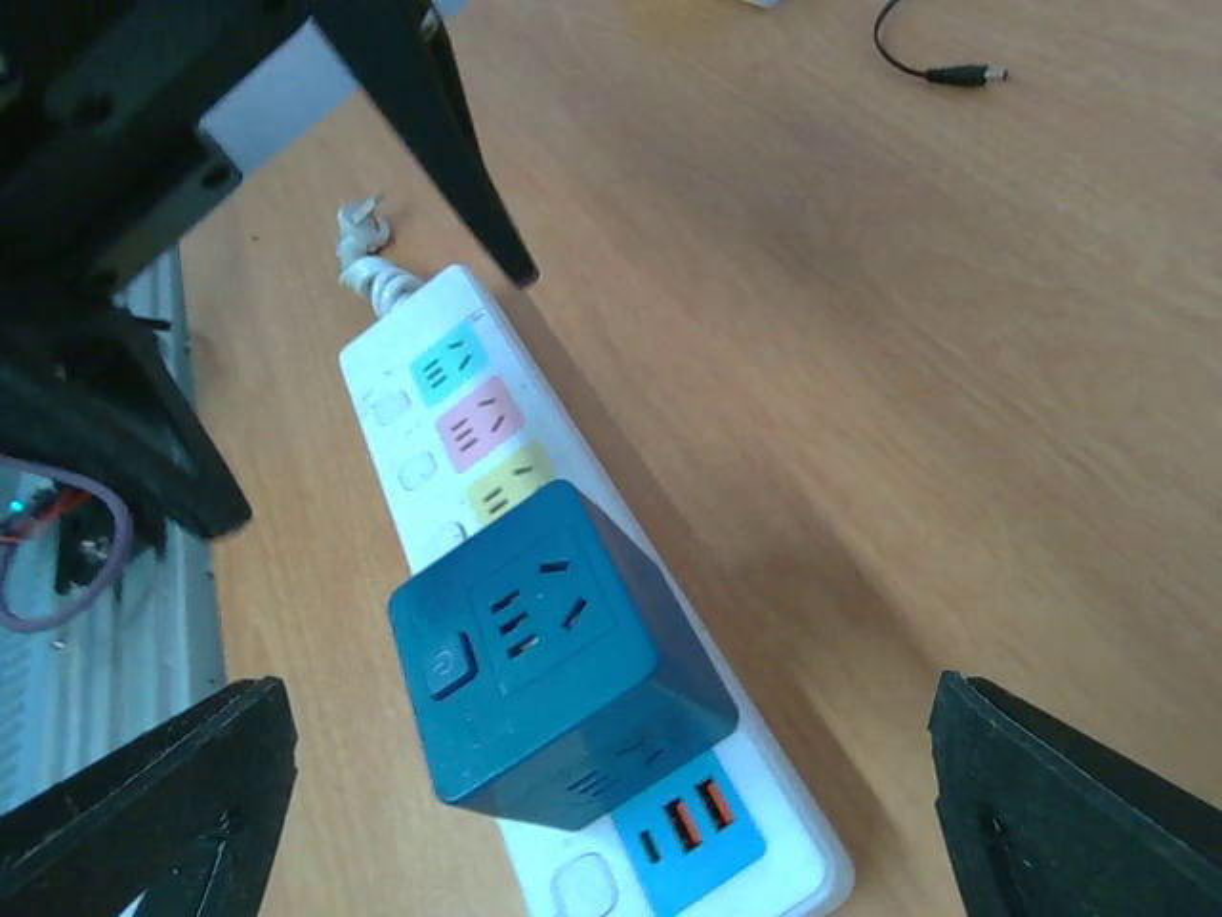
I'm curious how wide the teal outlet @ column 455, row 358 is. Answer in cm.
3.3cm.

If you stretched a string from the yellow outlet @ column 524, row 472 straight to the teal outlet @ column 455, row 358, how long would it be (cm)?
7.8cm.

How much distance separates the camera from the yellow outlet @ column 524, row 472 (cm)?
27.6cm.

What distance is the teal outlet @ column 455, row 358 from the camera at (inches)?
12.8in.

